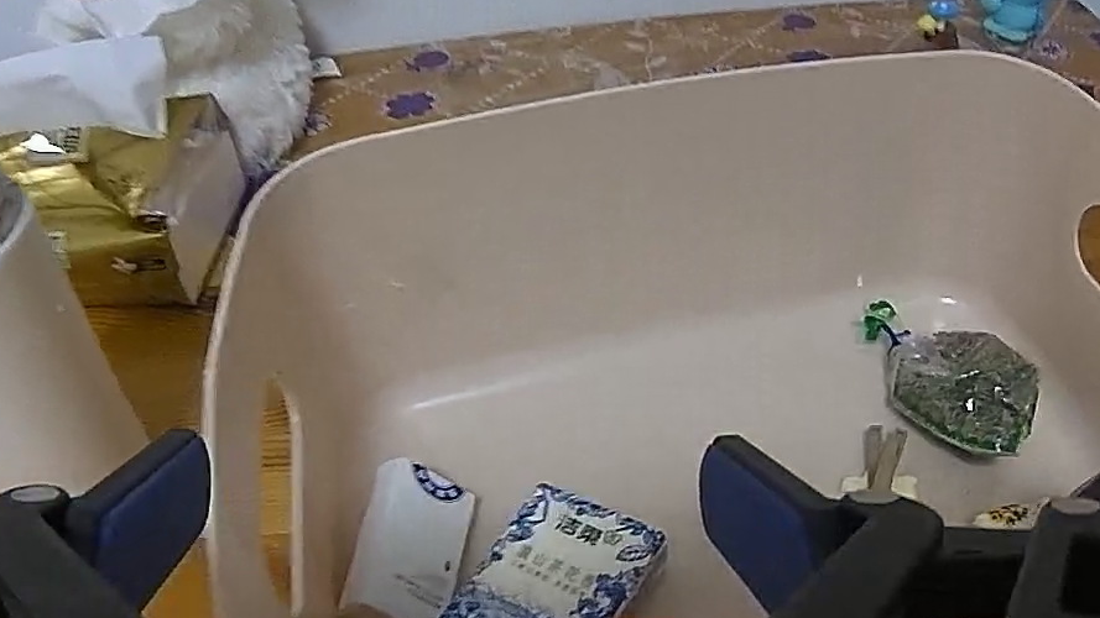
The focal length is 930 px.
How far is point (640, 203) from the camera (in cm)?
32.7
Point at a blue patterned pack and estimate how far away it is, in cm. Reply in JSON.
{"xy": [557, 576], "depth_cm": 26.8}
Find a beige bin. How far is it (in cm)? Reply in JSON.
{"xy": [705, 147], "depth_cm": 31.7}
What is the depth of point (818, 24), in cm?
58.1
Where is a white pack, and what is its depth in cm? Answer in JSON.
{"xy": [408, 551], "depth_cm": 28.5}
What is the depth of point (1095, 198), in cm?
27.8
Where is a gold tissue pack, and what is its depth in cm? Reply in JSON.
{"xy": [111, 184], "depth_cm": 41.2}
